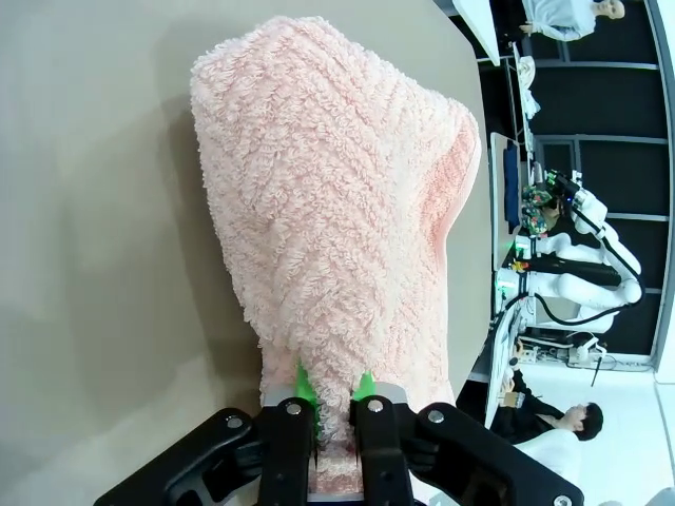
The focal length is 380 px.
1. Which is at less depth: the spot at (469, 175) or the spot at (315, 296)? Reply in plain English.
The spot at (315, 296) is closest.
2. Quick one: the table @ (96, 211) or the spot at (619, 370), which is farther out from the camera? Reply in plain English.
That's the spot at (619, 370).
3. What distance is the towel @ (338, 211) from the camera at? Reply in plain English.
Depth: 4.8 inches.
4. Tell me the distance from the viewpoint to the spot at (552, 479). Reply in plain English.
It's roughly 3.0 inches from the lens.
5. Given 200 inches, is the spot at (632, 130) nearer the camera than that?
Yes.
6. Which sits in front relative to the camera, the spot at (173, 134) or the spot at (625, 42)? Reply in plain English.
Should be the spot at (173, 134).
